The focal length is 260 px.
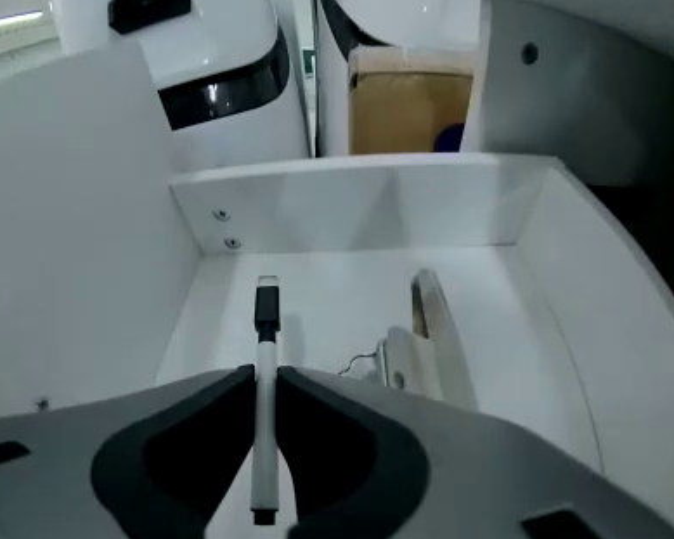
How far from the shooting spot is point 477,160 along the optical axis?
0.178 metres

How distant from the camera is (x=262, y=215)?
0.601 ft

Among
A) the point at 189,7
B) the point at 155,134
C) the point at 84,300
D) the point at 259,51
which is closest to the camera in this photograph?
the point at 84,300

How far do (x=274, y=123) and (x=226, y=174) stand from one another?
50.3cm

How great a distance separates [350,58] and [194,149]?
0.413 meters

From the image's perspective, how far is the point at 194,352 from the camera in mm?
161

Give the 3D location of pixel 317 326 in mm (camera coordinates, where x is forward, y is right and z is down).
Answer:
(177, -12, 39)

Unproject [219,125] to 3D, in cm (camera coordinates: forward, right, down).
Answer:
(49.3, -25.4, -32.8)

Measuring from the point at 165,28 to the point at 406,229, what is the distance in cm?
58.4

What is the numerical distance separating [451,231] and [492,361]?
0.099 meters

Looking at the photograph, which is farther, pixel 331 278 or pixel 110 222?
pixel 331 278

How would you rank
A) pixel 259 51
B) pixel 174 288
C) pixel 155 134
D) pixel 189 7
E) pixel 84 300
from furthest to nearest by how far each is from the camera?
pixel 259 51 > pixel 189 7 > pixel 174 288 > pixel 155 134 > pixel 84 300

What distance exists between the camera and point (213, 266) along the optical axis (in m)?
0.204

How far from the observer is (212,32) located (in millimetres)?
354

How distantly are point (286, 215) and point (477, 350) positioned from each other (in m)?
0.158

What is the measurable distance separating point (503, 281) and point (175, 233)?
0.834ft

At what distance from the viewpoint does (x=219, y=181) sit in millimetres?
160

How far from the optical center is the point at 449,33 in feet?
1.277

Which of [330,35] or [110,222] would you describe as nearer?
[110,222]

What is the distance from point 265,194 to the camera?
0.171 meters

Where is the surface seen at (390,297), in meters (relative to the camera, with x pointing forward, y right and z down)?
(0.192, 0.038, 0.020)

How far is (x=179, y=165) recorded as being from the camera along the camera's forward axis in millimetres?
169

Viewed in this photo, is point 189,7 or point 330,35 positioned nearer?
point 189,7
